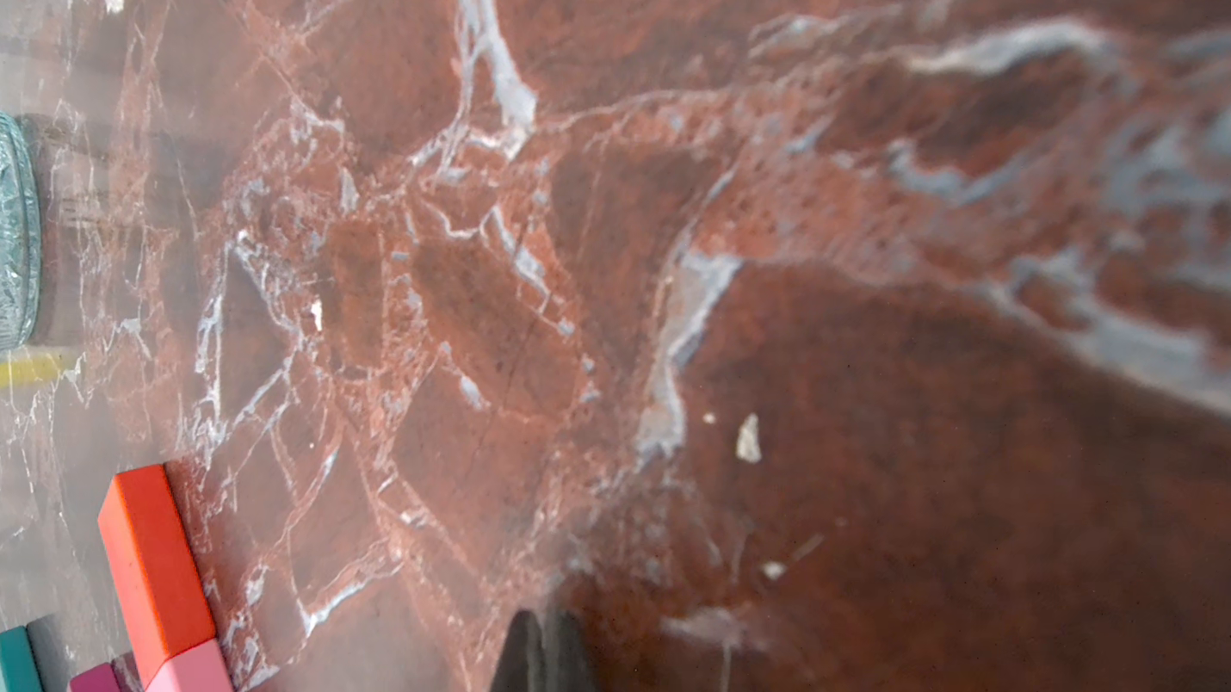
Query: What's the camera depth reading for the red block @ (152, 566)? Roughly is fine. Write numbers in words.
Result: One hundred eighty-five millimetres
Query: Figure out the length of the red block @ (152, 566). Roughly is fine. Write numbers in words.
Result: Fifty-eight millimetres
